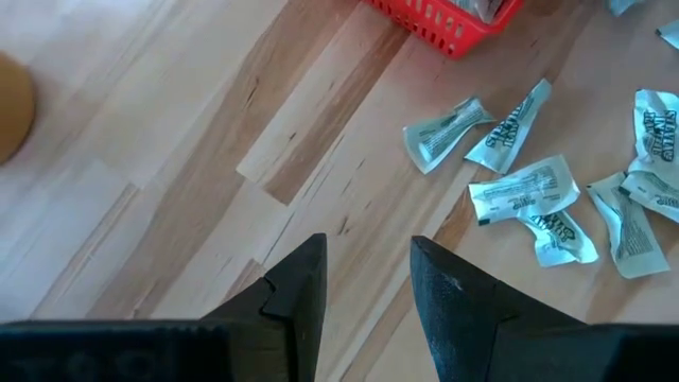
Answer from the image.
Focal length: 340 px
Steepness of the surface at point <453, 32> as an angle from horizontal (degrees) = 81
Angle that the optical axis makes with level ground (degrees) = 80
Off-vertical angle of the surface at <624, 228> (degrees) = 86
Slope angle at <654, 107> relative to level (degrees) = 16
